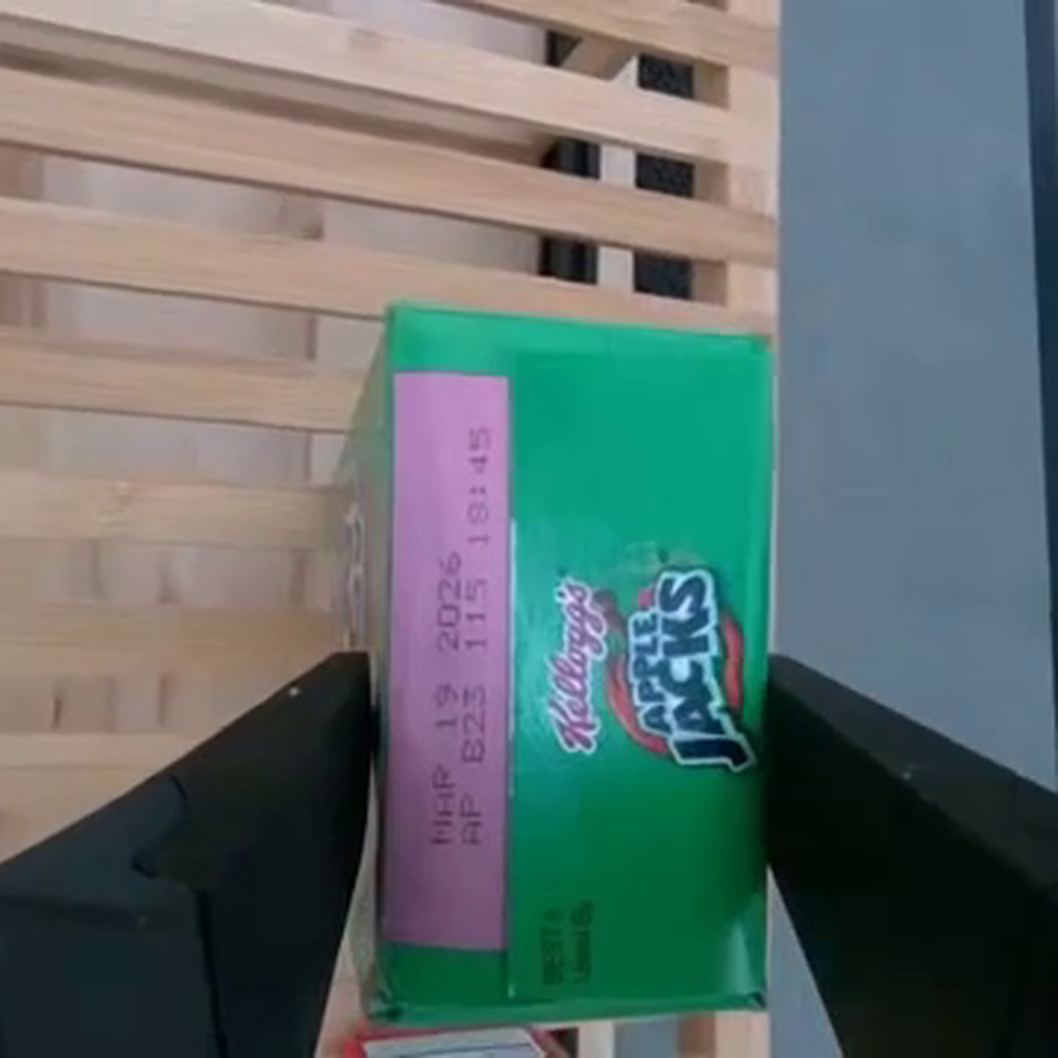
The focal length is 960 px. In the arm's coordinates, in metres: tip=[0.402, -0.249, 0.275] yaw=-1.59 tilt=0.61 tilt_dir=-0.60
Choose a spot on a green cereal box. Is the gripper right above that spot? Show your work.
Green cereal box: at (568, 662)
Spot straight below the gripper: (565, 697)
Gap right in the image ≈ -0.007 m
Gap up in the image ≈ 0.004 m
Image right, in the arm's axes = (cos(yaw), sin(yaw)) = (cos(-1.59), sin(-1.59)) = (-0.019, -1.000)
Image up, in the arm's axes = (-sin(yaw), cos(yaw)) = (1.000, -0.019)
Move = gap right × image right + gap up × image up = -0.007 × (-0.019, -1.000) + 0.004 × (1.000, -0.019) = (0.004, 0.007) m
Goal = tip + move = (0.402, -0.249) + (0.004, 0.007) = (0.406, -0.242) m
Length of the move = √(0.004² + 0.007²) = 0.008 m
Lined up (within 0.02 m)? 0.008 < 0.02, so yes
